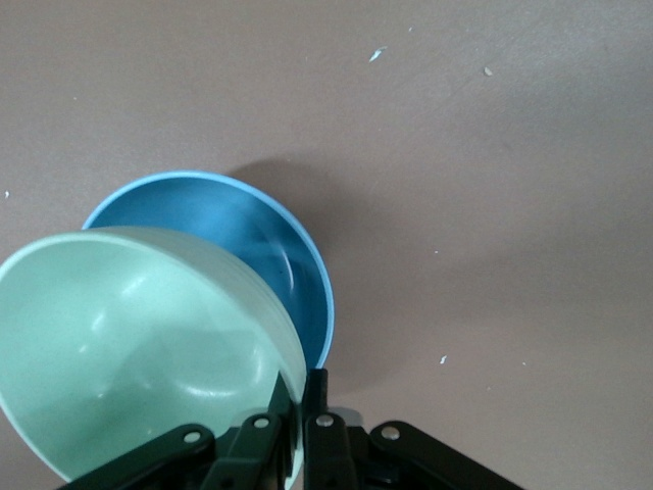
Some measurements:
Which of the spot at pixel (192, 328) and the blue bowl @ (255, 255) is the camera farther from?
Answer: the blue bowl @ (255, 255)
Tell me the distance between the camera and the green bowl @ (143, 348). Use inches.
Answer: 6.8 inches
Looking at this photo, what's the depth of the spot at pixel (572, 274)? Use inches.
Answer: 8.9 inches
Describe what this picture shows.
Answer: A black gripper holds the edge of a pale green bowl that partly covers a blue bowl, above a plain brownish surface with a few small white specks.
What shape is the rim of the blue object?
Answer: Its rim is round.
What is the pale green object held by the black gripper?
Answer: A bowl
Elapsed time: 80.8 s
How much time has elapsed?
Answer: 80.8 s
